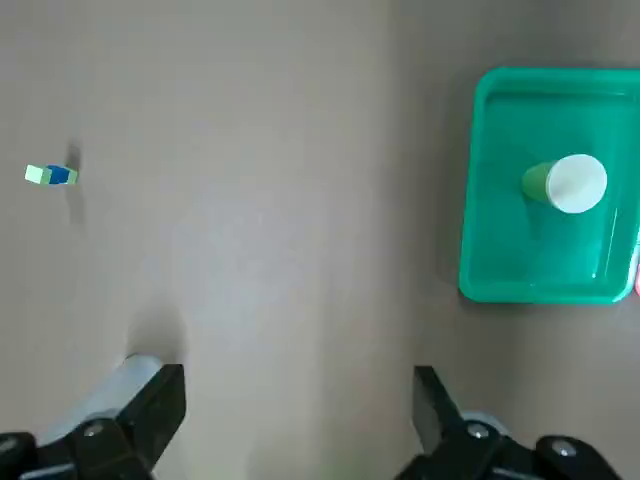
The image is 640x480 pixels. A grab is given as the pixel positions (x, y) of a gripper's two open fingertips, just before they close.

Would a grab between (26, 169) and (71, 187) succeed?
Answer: Yes

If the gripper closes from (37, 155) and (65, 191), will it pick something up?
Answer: Yes

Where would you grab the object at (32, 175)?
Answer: [[48, 158], [51, 191]]

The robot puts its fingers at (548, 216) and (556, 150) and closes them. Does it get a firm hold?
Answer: Yes

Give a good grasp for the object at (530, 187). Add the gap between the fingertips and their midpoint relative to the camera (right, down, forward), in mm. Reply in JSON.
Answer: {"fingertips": [[558, 218], [567, 148]], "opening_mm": 90, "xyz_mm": [317, -81, 505]}

